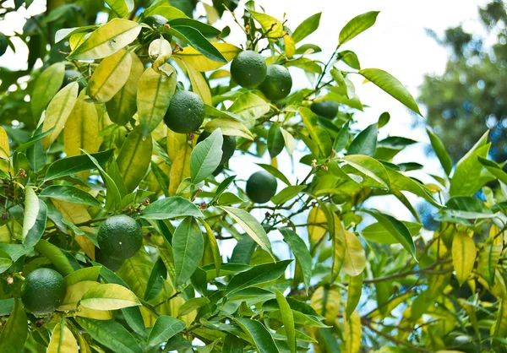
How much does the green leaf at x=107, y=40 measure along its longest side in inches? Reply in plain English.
close to 3.6 inches
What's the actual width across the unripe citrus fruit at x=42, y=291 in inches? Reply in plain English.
roughly 2.1 inches
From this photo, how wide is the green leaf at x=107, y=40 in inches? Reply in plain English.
Approximately 1.4 inches.
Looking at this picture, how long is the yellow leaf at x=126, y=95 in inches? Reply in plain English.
About 3.4 inches, I think.
